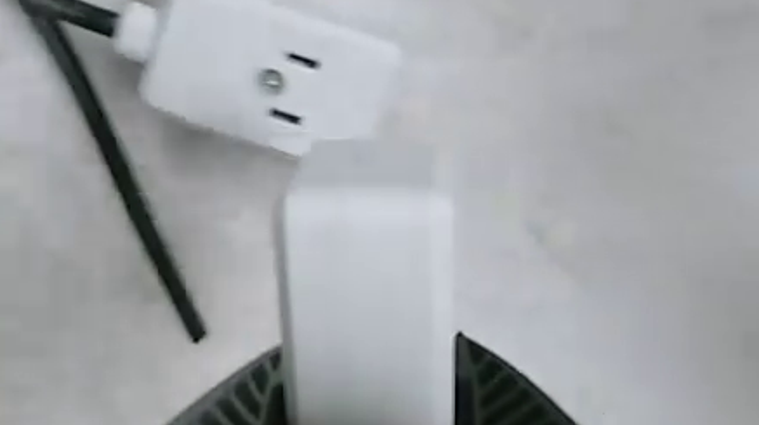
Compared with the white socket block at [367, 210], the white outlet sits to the left in the photo.
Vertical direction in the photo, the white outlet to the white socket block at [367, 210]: down.
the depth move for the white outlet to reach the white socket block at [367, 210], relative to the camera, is closer
